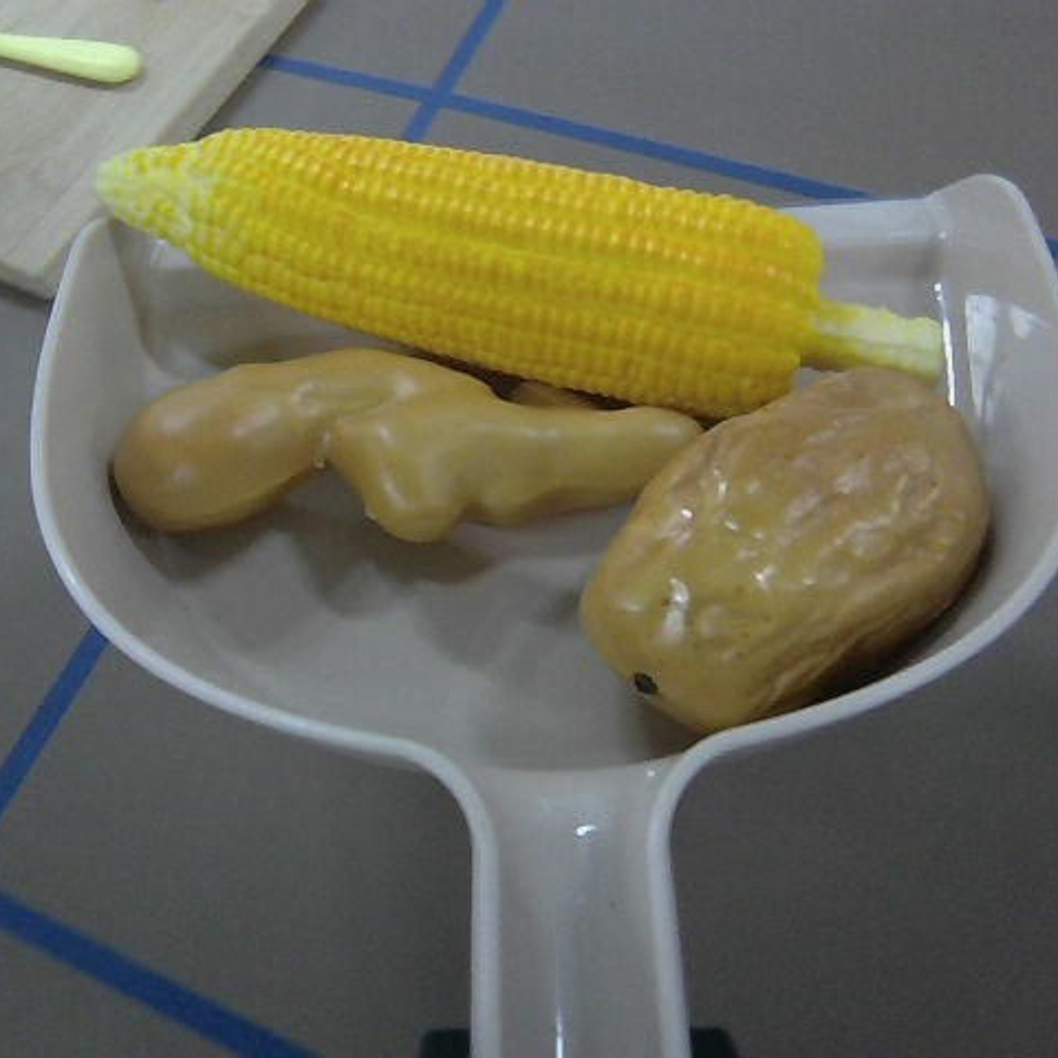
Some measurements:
Query: what length is the corn seen at 602,285
Report lengths in cm. Roughly is fine. Number only.
Result: 19
Query: Before the grasp: does the corn seen at 602,285 fit within a 8.2 centimetres grip aperture?
Result: yes
Query: Camera-wise, the pan seen at 437,660 or the handle seen at 578,975, which is closer?
Result: handle
